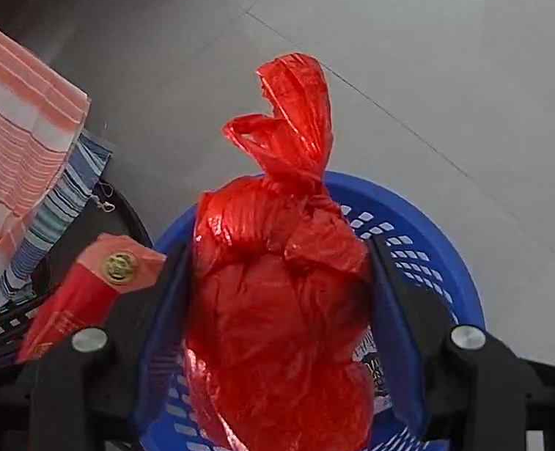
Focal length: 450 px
d(the blue basket at pixel (449, 269), the spot at pixel (431, 401)): 21.9 cm.
the blue basket at pixel (449, 269) behind the spot at pixel (431, 401) (depth): 20.3 cm.
farther from camera (the spot at pixel (186, 136) vs the spot at pixel (207, 283)): The spot at pixel (186, 136).
sensor-to-spot at pixel (204, 400) distance: 11.0 cm.
the spot at pixel (342, 344) z-depth: 10.7 cm.
the spot at pixel (432, 347) depth estimate: 8.0 cm.
viewer distance to the spot at pixel (199, 171): 65.1 cm.
point-to-point distance the spot at pixel (204, 400)–the spot at pixel (432, 347): 6.0 cm.
